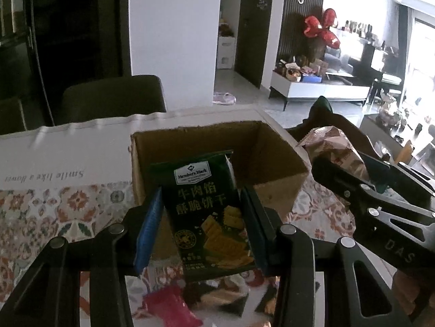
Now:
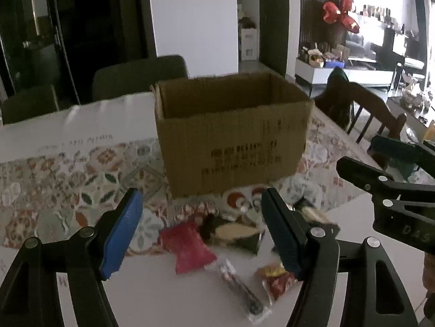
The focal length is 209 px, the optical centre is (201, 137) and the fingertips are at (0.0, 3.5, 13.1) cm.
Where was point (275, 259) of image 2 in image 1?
[258, 320]
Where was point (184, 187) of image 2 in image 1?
[164, 247]
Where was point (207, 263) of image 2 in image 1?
out of view
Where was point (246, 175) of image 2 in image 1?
[228, 236]
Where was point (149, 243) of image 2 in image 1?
[134, 307]
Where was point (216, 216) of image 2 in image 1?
[200, 282]
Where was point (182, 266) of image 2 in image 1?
out of view
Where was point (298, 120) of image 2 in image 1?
[291, 191]
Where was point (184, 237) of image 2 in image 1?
[169, 303]
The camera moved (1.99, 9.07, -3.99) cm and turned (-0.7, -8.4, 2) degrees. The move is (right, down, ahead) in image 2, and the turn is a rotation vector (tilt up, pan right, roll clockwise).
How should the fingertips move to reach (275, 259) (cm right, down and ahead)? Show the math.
Same point in image 1: (258, 320)
Lens distortion: too large to triangulate
Depth ≈ 23.5 cm
Right of the camera ≈ 10.0 cm
Down from the camera ≈ 16.6 cm
From the fingertips = (right, down, depth) - fingertips = (10.0, 16.6, 23.5) - (0.0, 3.5, 13.1) = (10.0, 13.1, 10.4) cm
Would closing now pinch that exact spot? no
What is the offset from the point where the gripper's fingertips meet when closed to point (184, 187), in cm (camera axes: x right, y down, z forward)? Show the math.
Same point in image 1: (164, 247)
Lens distortion: too large to triangulate
Depth ≈ 32.1 cm
Right of the camera ≈ -2.8 cm
Down from the camera ≈ 7.9 cm
From the fingertips = (right, down, depth) - fingertips = (-2.8, 7.9, 32.1) - (0.0, 3.5, 13.1) = (-2.8, 4.4, 19.0) cm
Would closing now pinch that exact spot? no
